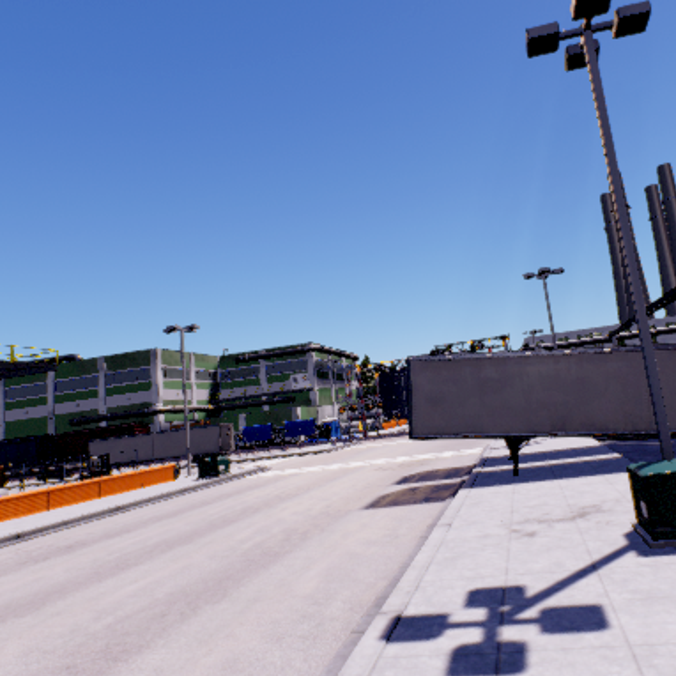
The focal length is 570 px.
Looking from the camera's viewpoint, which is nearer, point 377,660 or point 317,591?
point 377,660

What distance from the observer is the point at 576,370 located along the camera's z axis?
57.8 ft

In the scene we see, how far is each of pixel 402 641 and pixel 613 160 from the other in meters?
9.22

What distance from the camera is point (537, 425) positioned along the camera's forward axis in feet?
58.5

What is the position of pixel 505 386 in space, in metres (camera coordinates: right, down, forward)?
(5.65, 1.63, 18.28)

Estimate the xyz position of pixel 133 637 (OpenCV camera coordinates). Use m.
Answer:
(-2.87, 4.35, 8.88)

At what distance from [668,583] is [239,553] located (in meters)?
9.65

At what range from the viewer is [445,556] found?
9.55m

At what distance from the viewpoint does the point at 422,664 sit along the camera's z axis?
5689 millimetres

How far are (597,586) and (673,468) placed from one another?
107 inches

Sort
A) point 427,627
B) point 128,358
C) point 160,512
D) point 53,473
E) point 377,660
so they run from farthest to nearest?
point 128,358, point 53,473, point 160,512, point 427,627, point 377,660

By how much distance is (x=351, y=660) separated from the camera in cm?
602

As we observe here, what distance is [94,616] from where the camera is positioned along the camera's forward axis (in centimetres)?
1035

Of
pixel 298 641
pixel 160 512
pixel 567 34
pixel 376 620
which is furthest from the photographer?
pixel 160 512

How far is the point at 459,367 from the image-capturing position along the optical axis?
61.8 feet

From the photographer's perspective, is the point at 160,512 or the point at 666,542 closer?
the point at 666,542

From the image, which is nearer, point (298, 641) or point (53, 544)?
point (298, 641)

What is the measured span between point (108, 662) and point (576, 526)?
25.3 feet

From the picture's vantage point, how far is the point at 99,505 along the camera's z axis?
27642mm

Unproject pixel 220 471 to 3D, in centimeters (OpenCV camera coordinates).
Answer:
(-663, 790, 3515)

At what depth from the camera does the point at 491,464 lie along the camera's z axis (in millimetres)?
22054

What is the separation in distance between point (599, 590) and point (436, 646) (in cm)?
235

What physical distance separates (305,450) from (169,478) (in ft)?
64.8
